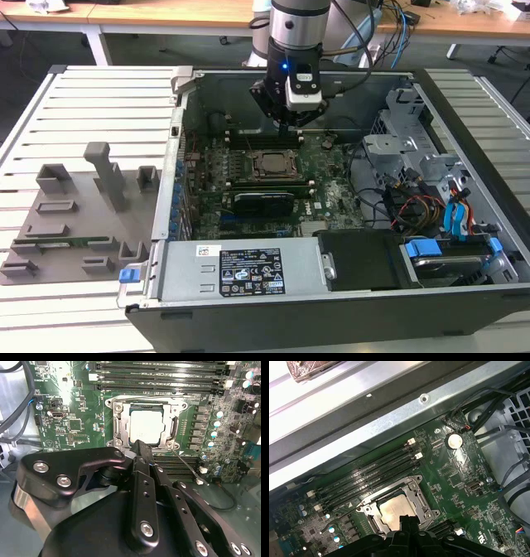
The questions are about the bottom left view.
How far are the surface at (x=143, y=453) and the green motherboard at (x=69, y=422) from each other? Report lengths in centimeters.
I'd say 12.6 centimeters.
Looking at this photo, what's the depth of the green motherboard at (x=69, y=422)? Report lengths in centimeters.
It's roughly 21.6 centimeters from the lens.
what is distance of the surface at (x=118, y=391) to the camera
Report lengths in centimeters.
19.6 centimeters, roughly.
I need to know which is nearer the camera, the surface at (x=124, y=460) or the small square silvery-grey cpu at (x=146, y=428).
The nearer one is the surface at (x=124, y=460).
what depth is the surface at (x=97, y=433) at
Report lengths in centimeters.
About 22.3 centimeters from the camera.
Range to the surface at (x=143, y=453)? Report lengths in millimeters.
Somewhere near 143 millimeters.
